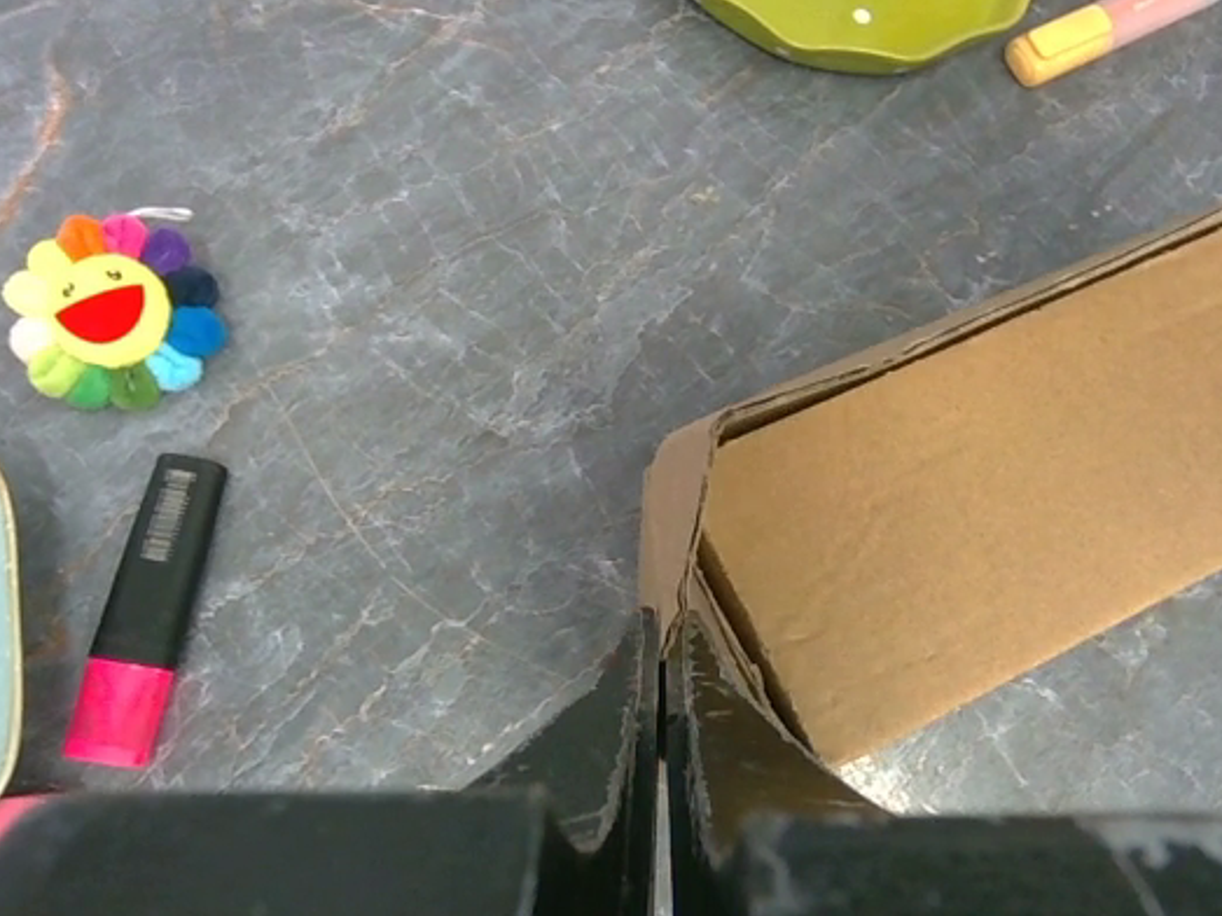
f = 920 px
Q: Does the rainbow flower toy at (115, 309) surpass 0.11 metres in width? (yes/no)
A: No.
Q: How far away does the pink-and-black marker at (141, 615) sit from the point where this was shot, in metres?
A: 0.302
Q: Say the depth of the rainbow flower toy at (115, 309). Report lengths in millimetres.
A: 320
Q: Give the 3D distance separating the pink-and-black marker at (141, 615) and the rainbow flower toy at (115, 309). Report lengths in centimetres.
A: 10.9
